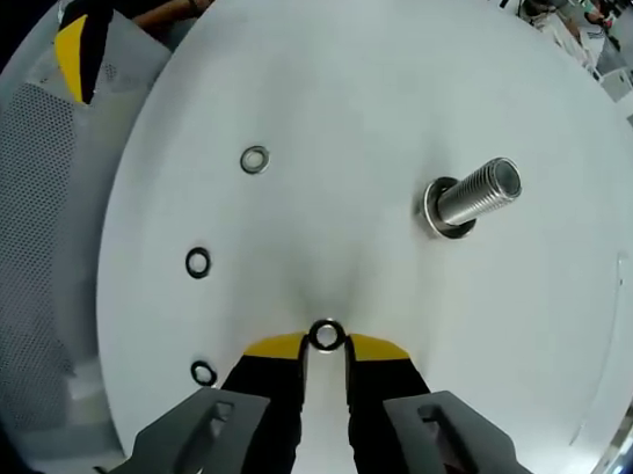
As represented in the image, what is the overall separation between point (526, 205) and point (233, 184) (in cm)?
21.3

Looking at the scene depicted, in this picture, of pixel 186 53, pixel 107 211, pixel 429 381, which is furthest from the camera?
pixel 186 53

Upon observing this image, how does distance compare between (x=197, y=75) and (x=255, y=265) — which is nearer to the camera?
(x=255, y=265)

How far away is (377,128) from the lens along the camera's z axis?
14.6cm

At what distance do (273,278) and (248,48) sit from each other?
0.193 m

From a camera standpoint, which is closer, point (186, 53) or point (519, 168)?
point (519, 168)

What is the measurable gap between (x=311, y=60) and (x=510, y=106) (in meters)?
0.186

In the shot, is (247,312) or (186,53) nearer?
(247,312)

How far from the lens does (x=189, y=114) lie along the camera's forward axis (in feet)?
0.500

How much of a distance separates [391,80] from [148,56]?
0.756ft

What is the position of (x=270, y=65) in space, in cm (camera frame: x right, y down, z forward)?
(-3.6, -13.4, 15.7)

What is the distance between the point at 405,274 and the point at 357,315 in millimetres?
36

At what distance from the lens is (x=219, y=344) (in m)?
0.129

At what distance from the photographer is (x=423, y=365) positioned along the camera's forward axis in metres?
0.124

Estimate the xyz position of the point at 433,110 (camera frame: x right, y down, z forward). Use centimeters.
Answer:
(8.5, -9.1, 14.8)

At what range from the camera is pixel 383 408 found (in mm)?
58

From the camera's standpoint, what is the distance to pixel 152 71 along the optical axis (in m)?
0.160

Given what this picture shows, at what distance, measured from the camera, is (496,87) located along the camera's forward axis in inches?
6.04

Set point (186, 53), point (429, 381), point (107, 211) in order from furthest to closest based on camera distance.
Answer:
1. point (186, 53)
2. point (107, 211)
3. point (429, 381)

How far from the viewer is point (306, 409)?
0.400 ft

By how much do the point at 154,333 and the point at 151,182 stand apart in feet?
0.346

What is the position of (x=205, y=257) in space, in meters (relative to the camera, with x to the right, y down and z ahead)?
(-0.066, 0.013, 0.136)

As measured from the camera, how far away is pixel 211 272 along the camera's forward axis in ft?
0.443
